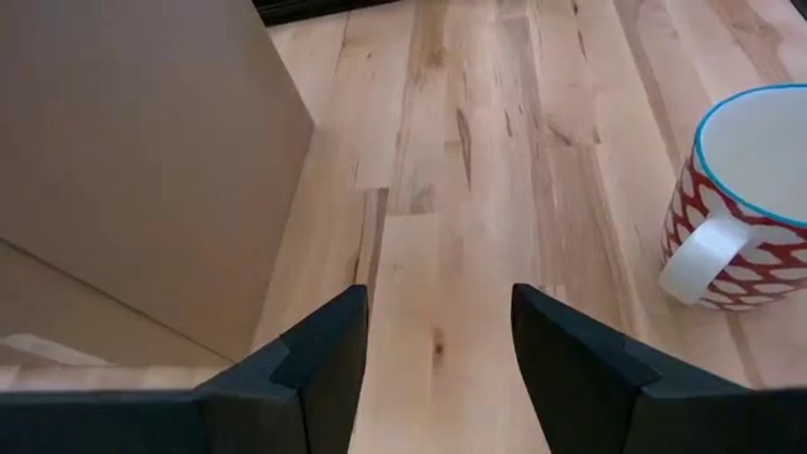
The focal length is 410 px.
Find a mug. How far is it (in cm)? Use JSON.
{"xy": [735, 221], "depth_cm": 18.3}
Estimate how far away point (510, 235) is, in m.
0.309
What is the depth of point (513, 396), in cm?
24.8
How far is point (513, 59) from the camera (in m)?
0.420
